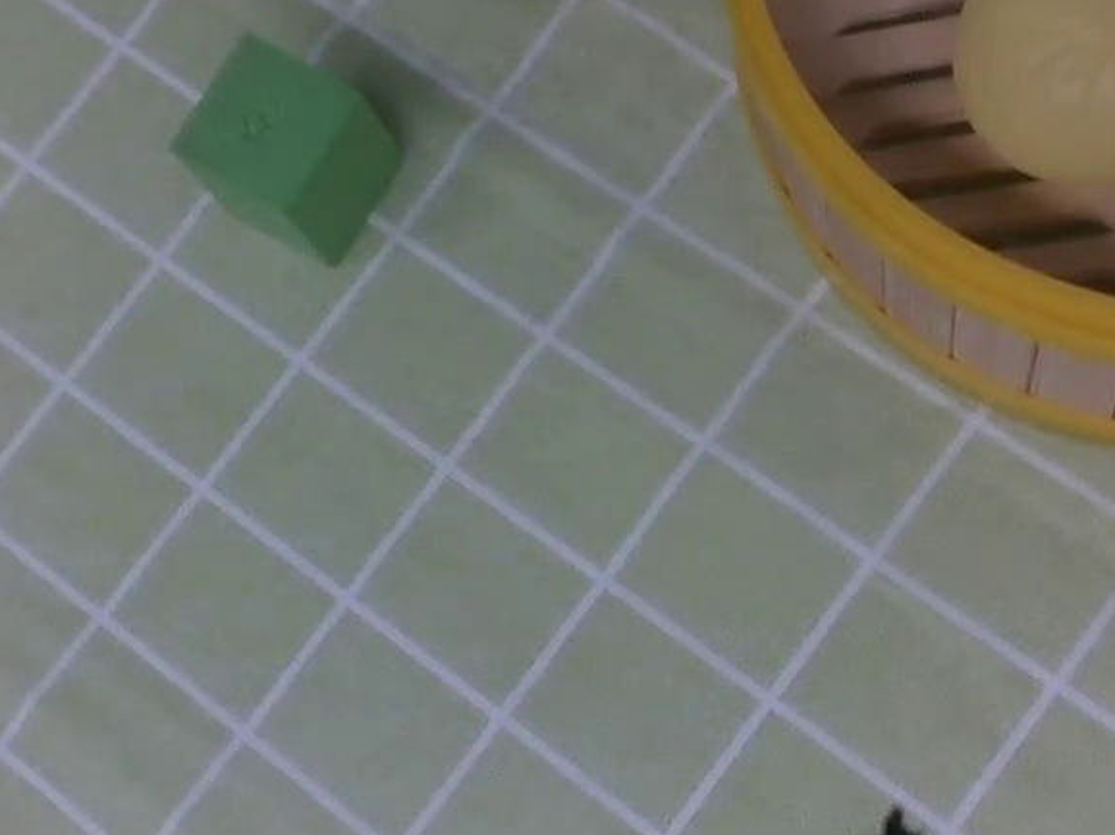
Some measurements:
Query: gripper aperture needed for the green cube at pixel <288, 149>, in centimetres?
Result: Around 4.8 centimetres across.
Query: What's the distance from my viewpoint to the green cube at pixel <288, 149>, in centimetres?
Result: 40.5 centimetres from the camera.
